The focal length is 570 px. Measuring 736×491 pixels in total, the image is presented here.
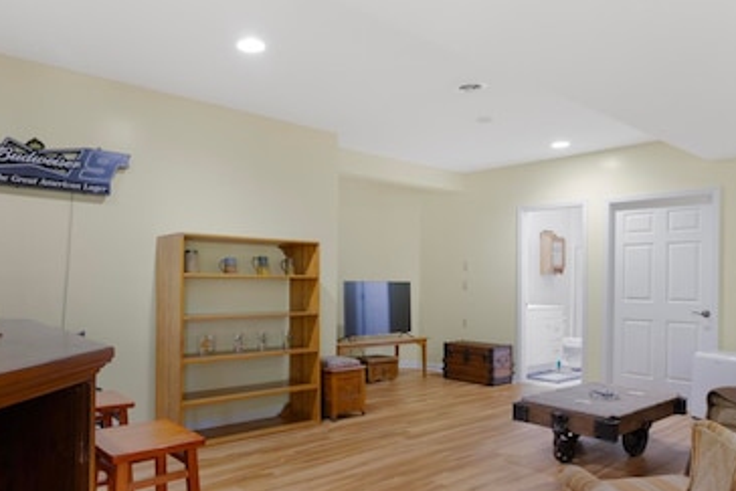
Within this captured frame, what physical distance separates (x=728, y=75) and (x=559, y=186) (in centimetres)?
332

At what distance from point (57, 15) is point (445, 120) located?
3.15 m

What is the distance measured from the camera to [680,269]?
19.4 feet

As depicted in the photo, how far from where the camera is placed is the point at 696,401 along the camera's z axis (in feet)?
17.6

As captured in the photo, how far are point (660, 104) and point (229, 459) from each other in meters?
3.59

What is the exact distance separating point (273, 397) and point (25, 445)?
3.81 metres

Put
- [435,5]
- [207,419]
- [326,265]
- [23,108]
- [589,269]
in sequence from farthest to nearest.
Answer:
[589,269] > [326,265] > [207,419] > [23,108] > [435,5]

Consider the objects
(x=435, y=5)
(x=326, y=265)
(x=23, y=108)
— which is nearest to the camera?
(x=435, y=5)

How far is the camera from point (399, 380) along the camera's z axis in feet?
22.1

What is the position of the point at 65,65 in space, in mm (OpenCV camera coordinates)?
(-2021, -1189, 3666)

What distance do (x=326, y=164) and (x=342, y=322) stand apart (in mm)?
1890

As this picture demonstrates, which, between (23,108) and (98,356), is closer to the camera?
(98,356)

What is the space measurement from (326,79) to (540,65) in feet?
5.04

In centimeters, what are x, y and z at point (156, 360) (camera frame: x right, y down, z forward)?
(-160, 87, 408)

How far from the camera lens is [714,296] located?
5.62 metres

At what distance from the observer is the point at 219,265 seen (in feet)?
14.8

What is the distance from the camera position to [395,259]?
25.2 feet

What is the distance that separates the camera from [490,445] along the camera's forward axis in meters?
4.18

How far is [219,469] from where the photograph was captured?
3.43m

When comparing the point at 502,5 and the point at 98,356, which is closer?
the point at 98,356

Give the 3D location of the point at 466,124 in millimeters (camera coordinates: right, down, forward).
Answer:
(838, -1060, 5237)

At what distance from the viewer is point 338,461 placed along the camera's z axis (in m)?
3.67

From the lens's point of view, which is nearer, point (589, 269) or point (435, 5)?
point (435, 5)
